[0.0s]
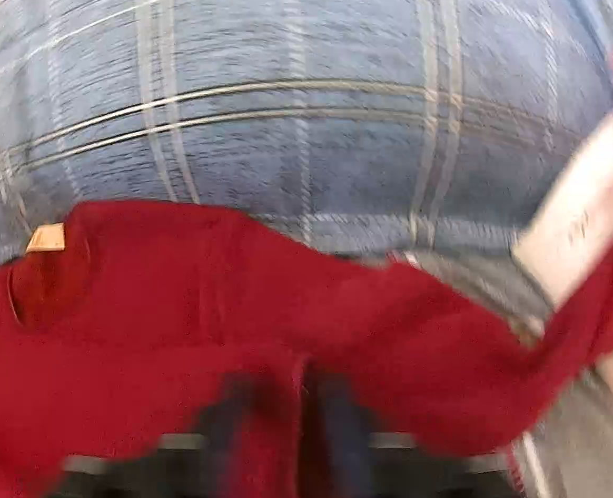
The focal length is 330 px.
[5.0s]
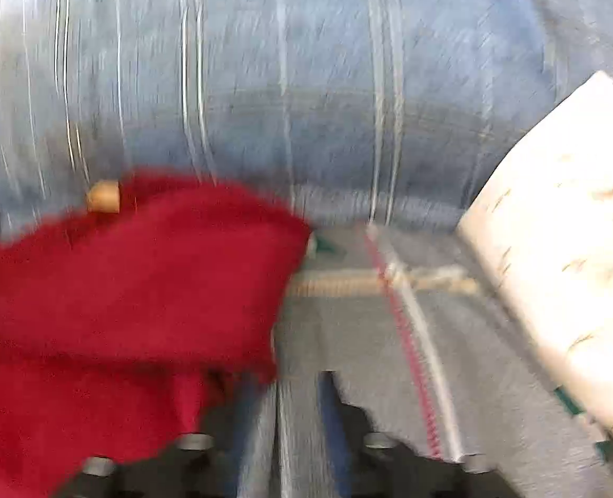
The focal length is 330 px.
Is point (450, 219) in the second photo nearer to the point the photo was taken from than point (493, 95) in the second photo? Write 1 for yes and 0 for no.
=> 0
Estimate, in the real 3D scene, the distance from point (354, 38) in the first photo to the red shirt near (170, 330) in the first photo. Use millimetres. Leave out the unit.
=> 183
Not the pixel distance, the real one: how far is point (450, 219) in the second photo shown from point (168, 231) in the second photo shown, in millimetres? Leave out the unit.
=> 231
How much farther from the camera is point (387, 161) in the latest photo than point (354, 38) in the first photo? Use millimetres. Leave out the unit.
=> 106
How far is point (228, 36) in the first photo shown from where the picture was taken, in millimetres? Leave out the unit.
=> 144
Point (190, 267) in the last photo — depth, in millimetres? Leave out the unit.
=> 203
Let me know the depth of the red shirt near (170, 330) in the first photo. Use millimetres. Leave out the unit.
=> 158
